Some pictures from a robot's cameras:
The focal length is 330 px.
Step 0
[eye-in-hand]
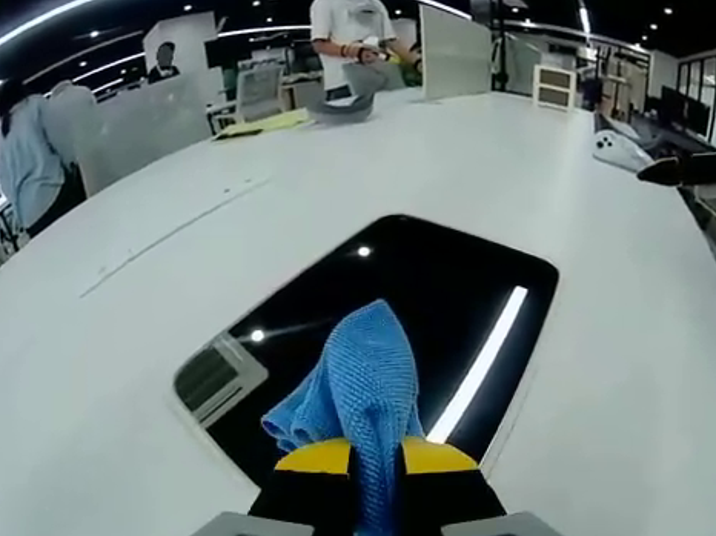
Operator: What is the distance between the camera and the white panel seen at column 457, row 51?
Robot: The white panel seen at column 457, row 51 is at a depth of 105.4 cm.
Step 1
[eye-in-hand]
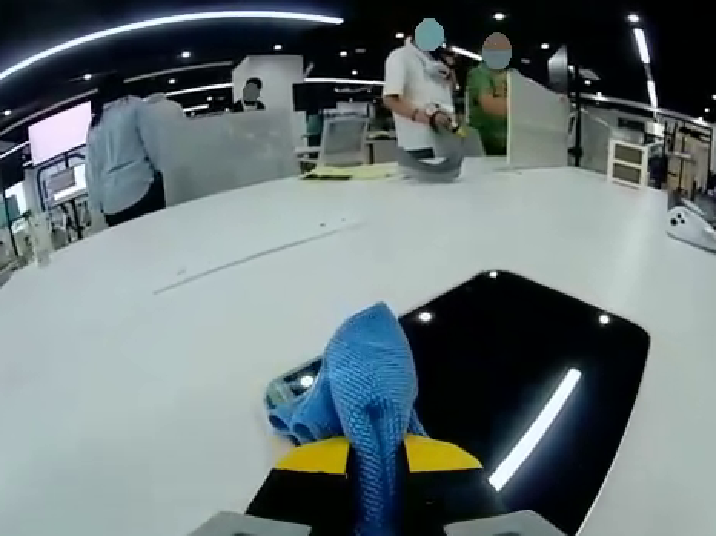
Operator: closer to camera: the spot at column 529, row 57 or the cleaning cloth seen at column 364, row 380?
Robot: Of the spot at column 529, row 57 and the cleaning cloth seen at column 364, row 380, the shallower in depth is the cleaning cloth seen at column 364, row 380.
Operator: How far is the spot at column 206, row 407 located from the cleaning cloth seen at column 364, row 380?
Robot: Taking depth into account, the spot at column 206, row 407 and the cleaning cloth seen at column 364, row 380 are 10.2 cm apart.
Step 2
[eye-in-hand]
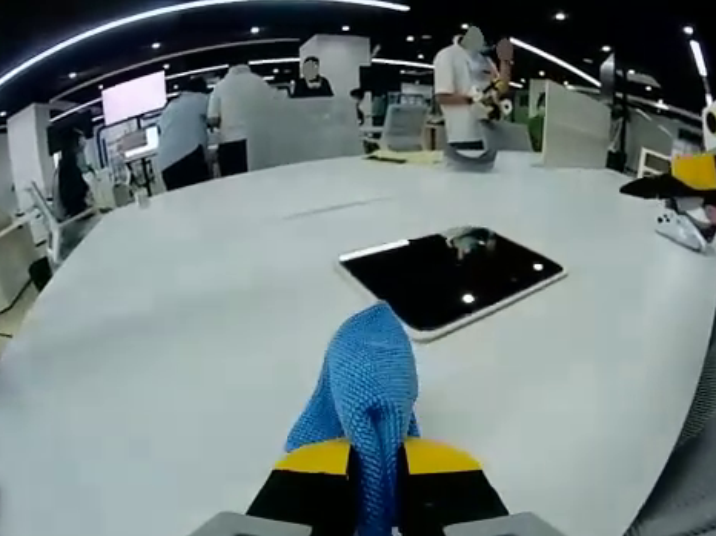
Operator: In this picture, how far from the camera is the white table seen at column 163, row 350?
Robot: The camera sees the white table seen at column 163, row 350 at a depth of 24.6 cm.
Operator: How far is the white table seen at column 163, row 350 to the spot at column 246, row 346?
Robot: In the real scene, the white table seen at column 163, row 350 and the spot at column 246, row 346 are separated by 8.3 cm, point to point.
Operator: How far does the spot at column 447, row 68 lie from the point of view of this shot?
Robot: Along the camera's viewing axis, the spot at column 447, row 68 is 148.8 cm out.
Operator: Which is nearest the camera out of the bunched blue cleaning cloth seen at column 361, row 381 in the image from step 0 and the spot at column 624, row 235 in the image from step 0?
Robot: From the camera's viewpoint, the closer of the bunched blue cleaning cloth seen at column 361, row 381 in the image from step 0 and the spot at column 624, row 235 in the image from step 0 is the bunched blue cleaning cloth seen at column 361, row 381 in the image from step 0.
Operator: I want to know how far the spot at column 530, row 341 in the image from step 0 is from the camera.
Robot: The spot at column 530, row 341 in the image from step 0 has a depth from the camera of 16.1 cm.
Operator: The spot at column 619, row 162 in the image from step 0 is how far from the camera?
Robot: The camera is separated from the spot at column 619, row 162 in the image from step 0 by 43.6 cm.
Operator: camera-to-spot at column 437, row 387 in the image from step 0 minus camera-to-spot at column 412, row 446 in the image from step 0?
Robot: The depth offset of the spot at column 437, row 387 in the image from step 0 relative to the spot at column 412, row 446 in the image from step 0 is 5.6 cm.
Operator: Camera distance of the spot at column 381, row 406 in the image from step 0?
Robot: The photo places the spot at column 381, row 406 in the image from step 0 at a depth of 10.6 cm.
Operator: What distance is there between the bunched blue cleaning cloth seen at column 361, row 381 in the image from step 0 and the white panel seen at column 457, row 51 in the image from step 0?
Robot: Measured in 3D, the distance from the bunched blue cleaning cloth seen at column 361, row 381 in the image from step 0 to the white panel seen at column 457, row 51 in the image from step 0 is 137.4 cm.
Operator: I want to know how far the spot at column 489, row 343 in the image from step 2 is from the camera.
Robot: From where the picture was taken, the spot at column 489, row 343 in the image from step 2 is about 23.8 cm away.
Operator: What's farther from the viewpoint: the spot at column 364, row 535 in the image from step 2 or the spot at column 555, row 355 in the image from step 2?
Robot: When the spot at column 364, row 535 in the image from step 2 and the spot at column 555, row 355 in the image from step 2 are compared by camera distance, the farther is the spot at column 555, row 355 in the image from step 2.
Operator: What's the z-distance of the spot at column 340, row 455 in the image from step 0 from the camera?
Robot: In camera coordinates, the spot at column 340, row 455 in the image from step 0 has a depth of 8.5 cm.
